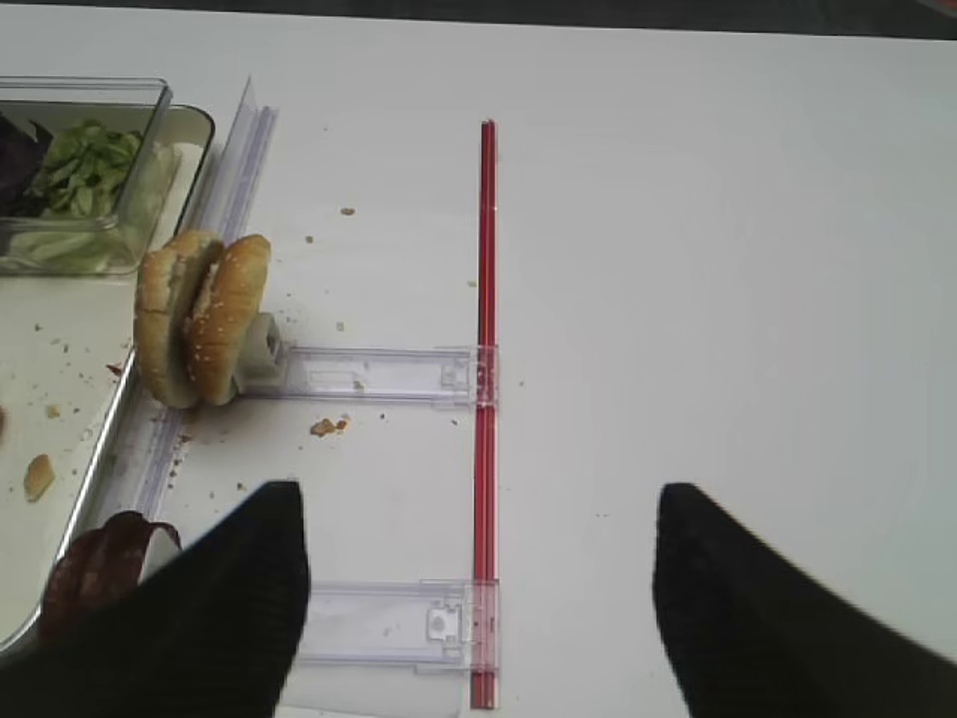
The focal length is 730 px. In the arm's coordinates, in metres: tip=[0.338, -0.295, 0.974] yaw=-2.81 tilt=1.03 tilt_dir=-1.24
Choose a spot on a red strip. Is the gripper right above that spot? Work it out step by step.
Red strip: pixel (483, 681)
Spot straight below the gripper: below the picture
Error right in the picture ≈ 0.005 m
Error up in the picture ≈ 0.027 m
Picture right, in the arm's axes = (cos(yaw), sin(yaw)) = (cos(-2.81), sin(-2.81)) = (-0.946, -0.326)
Picture up, in the arm's axes = (-sin(yaw), cos(yaw)) = (0.326, -0.946)
Move = error right × picture right + error up × picture up = 0.005 × (-0.946, -0.326) + 0.027 × (0.326, -0.946) = (0.004, -0.027) m
New position = tip + move = (0.338, -0.295) + (0.004, -0.027) = (0.342, -0.322) m
Length of the move = √(0.004² + (-0.027)²) = 0.027 m
Lined up (within 0.02 m)? 0.027 ≥ 0.02, so no
